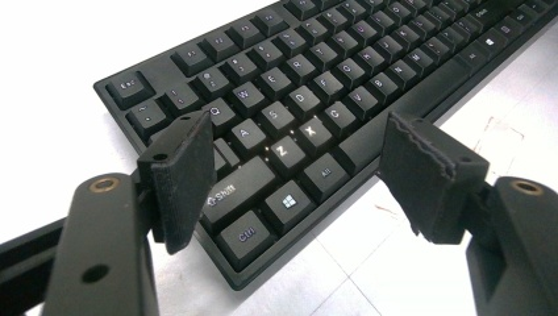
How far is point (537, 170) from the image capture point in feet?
0.580

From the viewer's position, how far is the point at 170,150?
0.265 ft

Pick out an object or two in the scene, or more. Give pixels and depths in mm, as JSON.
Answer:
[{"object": "board", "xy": [283, 158], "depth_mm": 138}]

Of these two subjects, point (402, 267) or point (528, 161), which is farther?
point (528, 161)

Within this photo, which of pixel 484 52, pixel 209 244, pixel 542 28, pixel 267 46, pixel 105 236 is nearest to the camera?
pixel 105 236

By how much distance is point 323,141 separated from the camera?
145 millimetres

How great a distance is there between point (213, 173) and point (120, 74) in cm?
8.8

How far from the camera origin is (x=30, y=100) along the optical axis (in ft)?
0.515

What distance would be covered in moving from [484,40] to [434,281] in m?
0.170

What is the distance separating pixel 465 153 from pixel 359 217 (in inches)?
3.19

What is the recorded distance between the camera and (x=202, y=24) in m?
0.200

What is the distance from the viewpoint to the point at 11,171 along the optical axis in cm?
13.8

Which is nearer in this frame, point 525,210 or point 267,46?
point 525,210

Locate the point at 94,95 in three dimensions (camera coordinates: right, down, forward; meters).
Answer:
(-0.107, -0.036, 0.164)

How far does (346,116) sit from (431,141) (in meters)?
0.074

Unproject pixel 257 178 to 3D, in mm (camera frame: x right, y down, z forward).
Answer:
(-10, 9, 133)

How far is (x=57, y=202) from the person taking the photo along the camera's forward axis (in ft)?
0.440

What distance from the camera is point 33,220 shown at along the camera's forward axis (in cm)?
12.9
